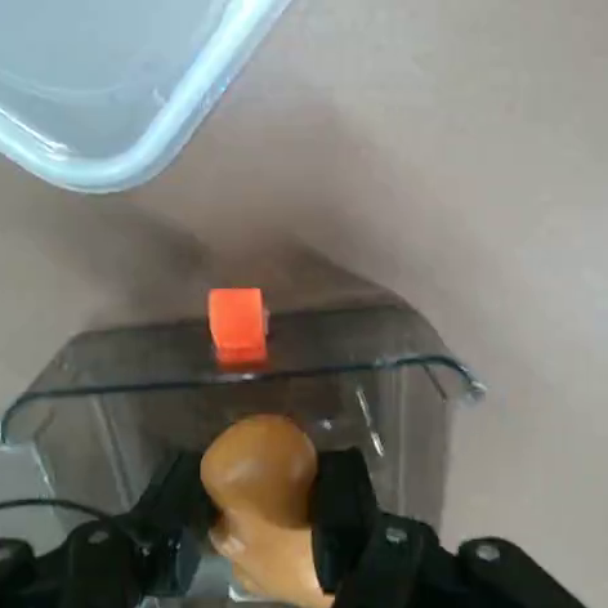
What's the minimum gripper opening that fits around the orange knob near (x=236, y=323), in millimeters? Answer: 16 mm
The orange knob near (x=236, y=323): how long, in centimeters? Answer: 2 cm
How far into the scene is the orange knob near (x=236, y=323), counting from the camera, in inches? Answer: 6 in
